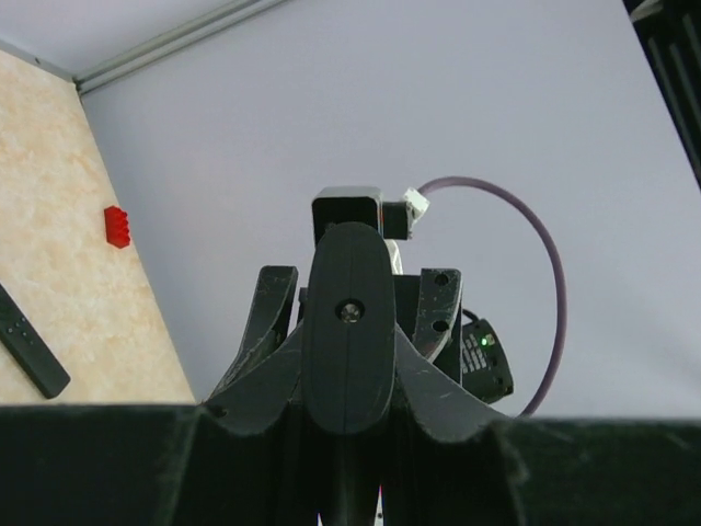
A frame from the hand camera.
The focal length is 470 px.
[request] Quick sanity check: the surface at (692,45) more than 100 cm out from the camera? Return a boolean.
[reply] True
[request] Under 37 cm from the camera, the surface at (287,87)? Return a boolean.
[reply] False
[request] Find the distance between the surface at (487,73) and the camera. Report lengths in cm.
[reply] Close to 81.7 cm.
[request] camera to the surface at (639,413) distance pls
Report lengths in cm.
[reply] Approximately 82.2 cm.
[request] Between the surface at (487,73) and the surface at (639,413), what's the distance? Report lengths in cm.
[reply] My estimate is 64.8 cm.
